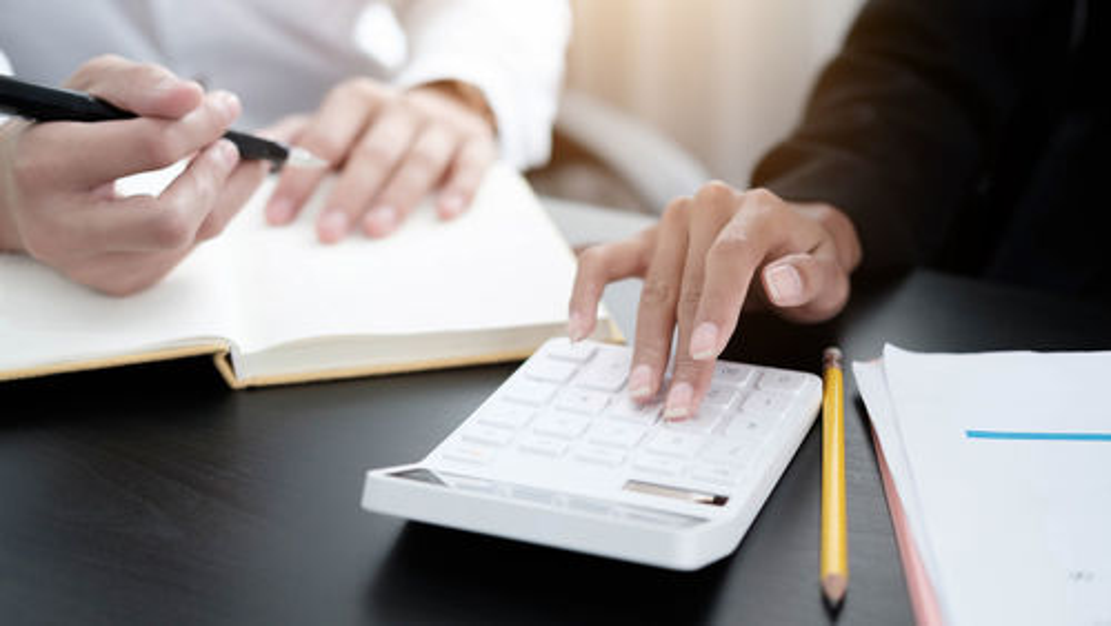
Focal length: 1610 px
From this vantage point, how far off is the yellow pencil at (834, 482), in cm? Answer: 53.4 centimetres
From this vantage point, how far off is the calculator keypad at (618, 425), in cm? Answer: 56.9 centimetres
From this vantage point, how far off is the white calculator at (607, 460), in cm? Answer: 54.2 centimetres
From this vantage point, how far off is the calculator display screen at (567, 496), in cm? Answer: 51.9 centimetres
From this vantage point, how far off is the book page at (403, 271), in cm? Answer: 72.5 centimetres
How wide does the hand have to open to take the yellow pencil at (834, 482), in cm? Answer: 0.6 centimetres
